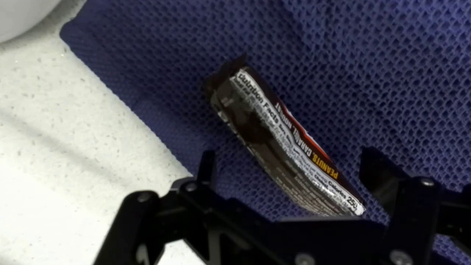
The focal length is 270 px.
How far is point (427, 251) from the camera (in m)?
0.071
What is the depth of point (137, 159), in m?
0.198
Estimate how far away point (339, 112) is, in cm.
16.2
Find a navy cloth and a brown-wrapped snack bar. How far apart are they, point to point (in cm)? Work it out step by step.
Navy cloth: at (362, 62), depth ≈ 14.7 cm
Brown-wrapped snack bar: at (295, 161), depth ≈ 14.8 cm
Offset across the image ≈ 6.6 cm
Depth offset = 14.8 − 14.7 = 0.1 cm
Distance = √(offset across the image² + depth offset²) = √(6.6² + 0.1²) = 6.6 cm
